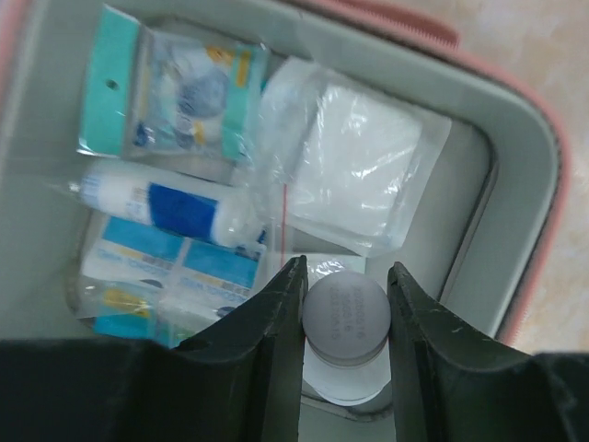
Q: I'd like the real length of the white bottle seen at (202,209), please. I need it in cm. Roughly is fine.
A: About 9 cm.
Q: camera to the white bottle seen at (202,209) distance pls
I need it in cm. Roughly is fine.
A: 20 cm.
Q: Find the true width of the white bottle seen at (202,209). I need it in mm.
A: I'd say 30 mm.
